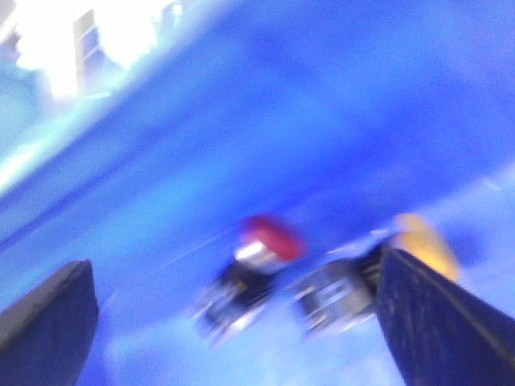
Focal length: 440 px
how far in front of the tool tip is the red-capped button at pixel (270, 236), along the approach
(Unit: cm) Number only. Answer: 14.1
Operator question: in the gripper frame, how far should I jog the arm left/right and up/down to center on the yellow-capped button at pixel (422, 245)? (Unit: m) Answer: 0.099 right, 0.050 down
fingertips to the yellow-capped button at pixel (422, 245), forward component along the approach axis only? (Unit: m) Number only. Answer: 0.108
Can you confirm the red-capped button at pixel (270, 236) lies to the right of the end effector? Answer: yes
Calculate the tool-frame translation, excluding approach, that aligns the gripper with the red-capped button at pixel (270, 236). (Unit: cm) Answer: 2.3 right, 6.4 down
